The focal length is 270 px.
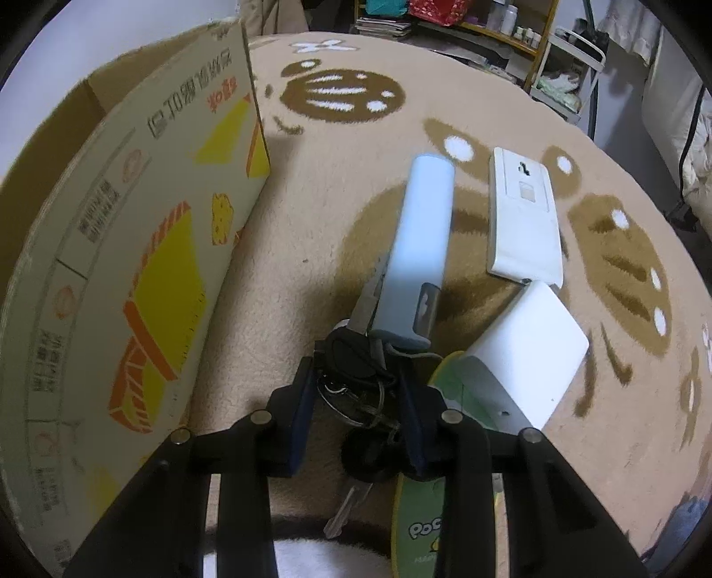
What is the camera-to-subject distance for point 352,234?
148 mm

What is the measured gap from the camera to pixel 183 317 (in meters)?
0.10

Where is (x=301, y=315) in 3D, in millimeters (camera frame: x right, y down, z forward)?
(-26, 9, 133)

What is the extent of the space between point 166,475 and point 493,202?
202 mm

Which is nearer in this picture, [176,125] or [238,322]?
[176,125]

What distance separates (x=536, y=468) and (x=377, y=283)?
107mm

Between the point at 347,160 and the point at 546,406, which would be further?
the point at 347,160

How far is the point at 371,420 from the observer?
0.11 m

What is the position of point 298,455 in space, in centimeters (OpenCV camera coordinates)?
(-1.7, 4.7, 7.0)

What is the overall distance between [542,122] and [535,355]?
29.1 cm

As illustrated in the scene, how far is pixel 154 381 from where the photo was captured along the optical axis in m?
0.08

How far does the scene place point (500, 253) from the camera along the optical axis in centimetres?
13.4

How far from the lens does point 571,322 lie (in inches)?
4.21

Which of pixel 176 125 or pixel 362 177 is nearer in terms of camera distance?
pixel 176 125

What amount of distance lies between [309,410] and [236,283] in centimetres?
8.1

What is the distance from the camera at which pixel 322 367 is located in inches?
4.48

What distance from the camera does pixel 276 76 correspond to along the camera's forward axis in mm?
212

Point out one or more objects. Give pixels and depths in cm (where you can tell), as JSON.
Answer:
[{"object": "white charger cube", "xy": [530, 355], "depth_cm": 10.0}, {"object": "green printed card", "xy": [422, 528]}, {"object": "beige flower rug", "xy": [310, 267], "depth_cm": 14.1}, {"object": "white flat plate", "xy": [525, 218], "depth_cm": 14.1}]
